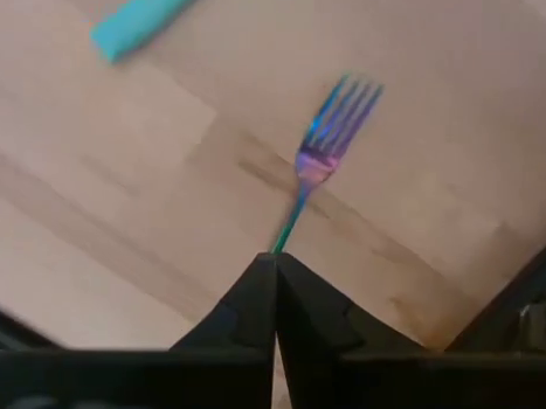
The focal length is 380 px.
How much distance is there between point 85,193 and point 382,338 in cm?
19.5

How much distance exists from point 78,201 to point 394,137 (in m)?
0.180

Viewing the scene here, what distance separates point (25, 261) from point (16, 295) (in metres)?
0.025

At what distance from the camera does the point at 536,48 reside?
0.199 metres

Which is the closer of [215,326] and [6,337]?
[215,326]

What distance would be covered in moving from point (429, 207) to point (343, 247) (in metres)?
0.051

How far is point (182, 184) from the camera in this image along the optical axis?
0.210m

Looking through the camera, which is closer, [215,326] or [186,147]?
[215,326]

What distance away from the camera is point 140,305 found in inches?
8.97

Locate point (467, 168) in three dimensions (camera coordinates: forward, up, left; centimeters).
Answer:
(21.2, 1.9, -10.3)

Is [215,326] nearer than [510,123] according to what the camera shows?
Yes

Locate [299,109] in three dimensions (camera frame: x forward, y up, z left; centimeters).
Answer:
(20.2, 5.0, -1.4)

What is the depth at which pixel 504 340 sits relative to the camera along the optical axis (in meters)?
0.221

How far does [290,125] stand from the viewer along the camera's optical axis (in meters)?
0.204

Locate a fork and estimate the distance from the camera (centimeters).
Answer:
(333, 133), 20.6 centimeters

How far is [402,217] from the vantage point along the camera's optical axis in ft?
0.713

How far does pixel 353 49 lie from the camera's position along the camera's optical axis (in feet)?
0.644

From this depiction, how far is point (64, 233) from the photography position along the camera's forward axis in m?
0.216
